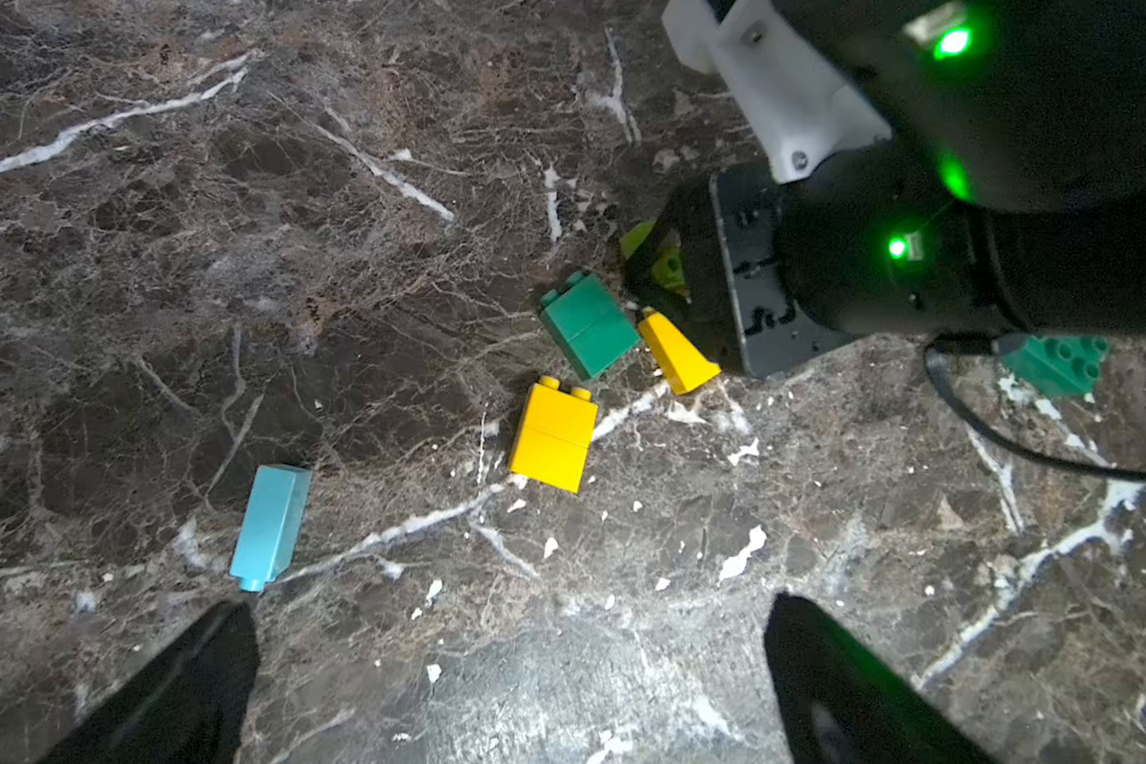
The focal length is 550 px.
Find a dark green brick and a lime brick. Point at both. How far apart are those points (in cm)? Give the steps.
Dark green brick: at (583, 317), depth ≈ 26.4 cm
Lime brick: at (661, 259), depth ≈ 25.1 cm
Difference in the image plane ≈ 4.2 cm
Depth difference = 26.4 − 25.1 = 1.3 cm
Distance = √(difference in the image plane² + depth difference²) = √(4.2² + 1.3²) = 4.4 cm
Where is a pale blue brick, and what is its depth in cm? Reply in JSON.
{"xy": [271, 526], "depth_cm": 21.3}
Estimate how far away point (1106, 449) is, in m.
0.297
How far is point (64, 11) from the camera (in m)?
0.286
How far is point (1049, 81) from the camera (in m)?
0.081
